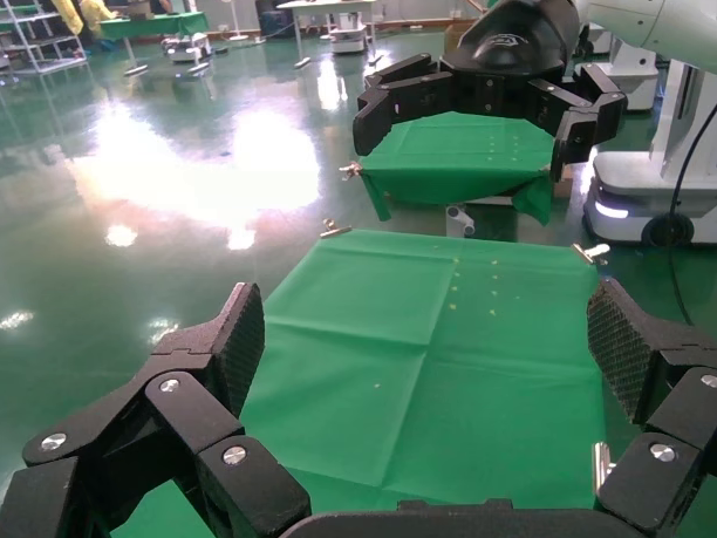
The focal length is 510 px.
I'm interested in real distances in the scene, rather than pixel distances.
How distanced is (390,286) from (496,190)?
25.62 inches

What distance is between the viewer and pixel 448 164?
1476 mm

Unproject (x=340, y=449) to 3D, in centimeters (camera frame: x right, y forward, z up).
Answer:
(-2.3, 66.2, -23.4)

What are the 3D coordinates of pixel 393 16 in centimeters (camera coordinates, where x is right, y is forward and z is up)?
(46.4, 669.7, 332.9)

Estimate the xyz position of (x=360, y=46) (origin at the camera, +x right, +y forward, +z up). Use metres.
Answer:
(0.030, 6.129, 2.677)

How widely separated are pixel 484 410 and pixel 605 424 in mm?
176

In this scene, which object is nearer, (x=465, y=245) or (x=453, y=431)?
(x=453, y=431)

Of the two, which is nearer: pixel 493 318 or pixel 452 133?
pixel 493 318

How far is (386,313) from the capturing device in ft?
2.943

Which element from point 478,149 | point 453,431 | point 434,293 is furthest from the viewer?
point 478,149

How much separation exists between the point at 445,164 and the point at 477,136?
0.270 meters

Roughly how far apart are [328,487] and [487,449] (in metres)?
0.209

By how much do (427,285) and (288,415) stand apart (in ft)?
1.245

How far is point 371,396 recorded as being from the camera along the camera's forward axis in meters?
0.734

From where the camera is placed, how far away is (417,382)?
0.752 metres

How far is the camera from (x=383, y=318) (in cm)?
88.5

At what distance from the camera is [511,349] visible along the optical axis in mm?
805

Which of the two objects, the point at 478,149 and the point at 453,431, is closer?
the point at 453,431

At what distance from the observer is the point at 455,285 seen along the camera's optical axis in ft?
3.148

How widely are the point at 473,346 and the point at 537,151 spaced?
933mm

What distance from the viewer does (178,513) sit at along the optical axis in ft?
1.958

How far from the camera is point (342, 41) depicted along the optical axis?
613.9 centimetres

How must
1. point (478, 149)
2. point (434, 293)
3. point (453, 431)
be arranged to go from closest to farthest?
point (453, 431) → point (434, 293) → point (478, 149)
